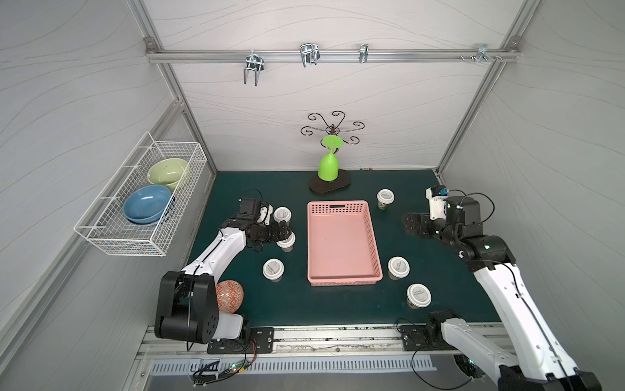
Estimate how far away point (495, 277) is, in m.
0.451
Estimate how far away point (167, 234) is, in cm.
62.1
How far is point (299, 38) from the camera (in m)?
0.813
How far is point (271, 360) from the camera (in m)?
0.716
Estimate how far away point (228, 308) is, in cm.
80.1
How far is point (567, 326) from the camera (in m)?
0.648
